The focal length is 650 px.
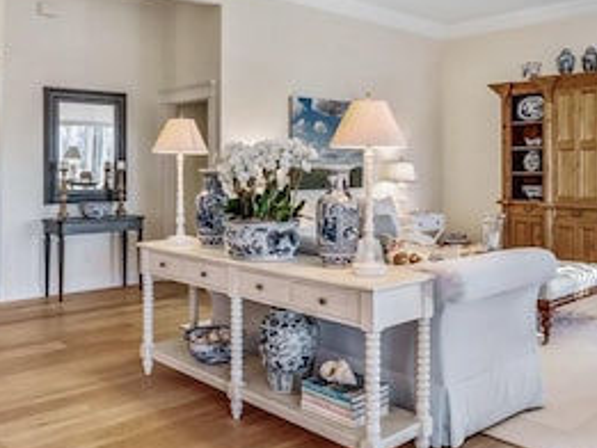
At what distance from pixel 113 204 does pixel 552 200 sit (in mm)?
4572

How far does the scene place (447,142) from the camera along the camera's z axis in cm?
825

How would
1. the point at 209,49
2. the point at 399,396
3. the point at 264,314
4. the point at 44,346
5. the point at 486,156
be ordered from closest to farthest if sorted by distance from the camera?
1. the point at 399,396
2. the point at 264,314
3. the point at 44,346
4. the point at 209,49
5. the point at 486,156

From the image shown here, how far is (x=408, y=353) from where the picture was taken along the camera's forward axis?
298cm

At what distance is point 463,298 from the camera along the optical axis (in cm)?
274

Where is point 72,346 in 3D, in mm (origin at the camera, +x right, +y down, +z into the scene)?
(-1568, 832, 4597)

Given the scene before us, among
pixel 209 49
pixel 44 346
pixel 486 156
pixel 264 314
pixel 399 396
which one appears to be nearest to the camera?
pixel 399 396

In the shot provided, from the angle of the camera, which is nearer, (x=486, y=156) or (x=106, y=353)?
(x=106, y=353)

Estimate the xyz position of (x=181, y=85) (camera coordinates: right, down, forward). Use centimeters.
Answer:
(-122, -146, 666)

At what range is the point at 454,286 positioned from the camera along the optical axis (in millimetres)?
2727

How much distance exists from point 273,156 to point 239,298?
0.72 meters

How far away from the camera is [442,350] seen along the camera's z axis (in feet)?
9.50

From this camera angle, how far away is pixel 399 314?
8.66 feet

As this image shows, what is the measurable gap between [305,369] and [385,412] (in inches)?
20.7

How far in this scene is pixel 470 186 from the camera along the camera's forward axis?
8.00m

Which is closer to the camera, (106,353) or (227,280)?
(227,280)

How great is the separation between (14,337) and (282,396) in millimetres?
2598

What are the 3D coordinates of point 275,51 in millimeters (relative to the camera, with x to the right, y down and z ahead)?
(-226, -1748, 6360)

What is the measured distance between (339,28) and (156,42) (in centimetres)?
201

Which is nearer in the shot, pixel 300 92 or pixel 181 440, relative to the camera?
pixel 181 440

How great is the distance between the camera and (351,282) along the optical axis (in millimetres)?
2612

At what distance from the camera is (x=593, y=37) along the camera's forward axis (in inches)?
266

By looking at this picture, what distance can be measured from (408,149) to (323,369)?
17.0 feet
